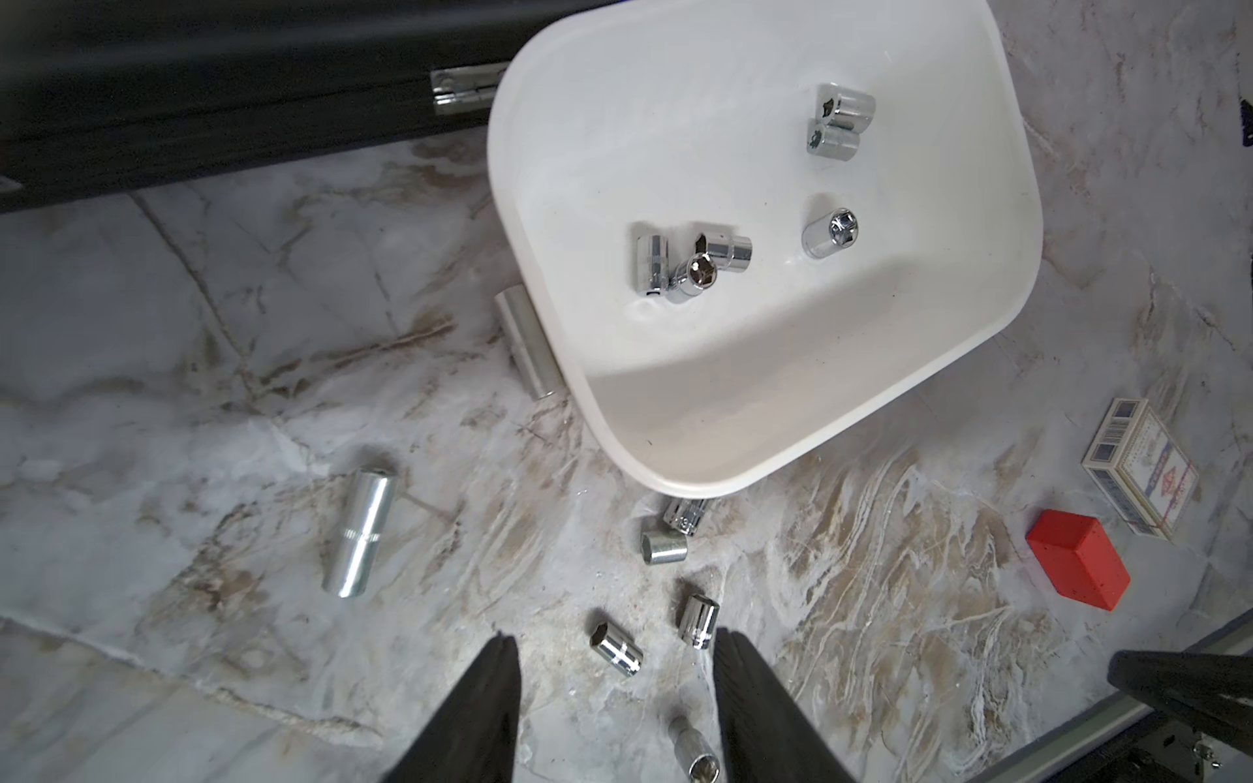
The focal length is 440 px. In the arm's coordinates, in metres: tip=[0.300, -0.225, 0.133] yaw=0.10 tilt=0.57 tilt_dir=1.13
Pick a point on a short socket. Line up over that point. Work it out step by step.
Short socket: at (698, 624)
Spot straight below the gripper: (539, 523)
Offset right in the picture ≈ 0.077 m
Offset up in the picture ≈ -0.049 m
Picture right, in the arm's axes = (cos(yaw), sin(yaw)) = (cos(0.10), sin(0.10)) = (0.995, 0.100)
Picture up, in the arm's axes = (-sin(yaw), cos(yaw)) = (-0.100, 0.995)
Move = offset right · picture right + offset up · picture up = 0.077 · (0.995, 0.100) + (-0.049) · (-0.100, 0.995) = (0.082, -0.041) m
New position = tip + move = (0.300, -0.225) + (0.082, -0.041) = (0.382, -0.266) m
Length of the move = √(0.082² + (-0.041)²) = 0.092 m
Lined up before moving (within 0.02 m)? 0.092 ≥ 0.02, so no
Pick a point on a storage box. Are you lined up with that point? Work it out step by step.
Storage box: at (1137, 466)
Spot straight below the gripper: (539, 523)
Offset right in the picture ≈ 0.422 m
Offset up in the picture ≈ 0.014 m
Picture right, in the arm's axes = (cos(yaw), sin(yaw)) = (cos(0.10), sin(0.10)) = (0.995, 0.100)
Picture up, in the arm's axes = (-sin(yaw), cos(yaw)) = (-0.100, 0.995)
Move = offset right · picture right + offset up · picture up = 0.422 · (0.995, 0.100) + 0.014 · (-0.100, 0.995) = (0.418, 0.056) m
New position = tip + move = (0.300, -0.225) + (0.418, 0.056) = (0.718, -0.169) m
Length of the move = √(0.418² + 0.056²) = 0.422 m
Lined up (within 0.02 m)? 0.422 ≥ 0.02, so no
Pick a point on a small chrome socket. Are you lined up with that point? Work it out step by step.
Small chrome socket: at (829, 235)
Spot straight below the gripper: (539, 523)
Offset right in the picture ≈ 0.146 m
Offset up in the picture ≈ 0.136 m
Picture right, in the arm's axes = (cos(yaw), sin(yaw)) = (cos(0.10), sin(0.10)) = (0.995, 0.100)
Picture up, in the arm's axes = (-sin(yaw), cos(yaw)) = (-0.100, 0.995)
Move = offset right · picture right + offset up · picture up = 0.146 · (0.995, 0.100) + 0.136 · (-0.100, 0.995) = (0.132, 0.150) m
New position = tip + move = (0.300, -0.225) + (0.132, 0.150) = (0.432, -0.075) m
Length of the move = √(0.132² + 0.150²) = 0.200 m
Lined up (within 0.02 m)? 0.200 ≥ 0.02, so no
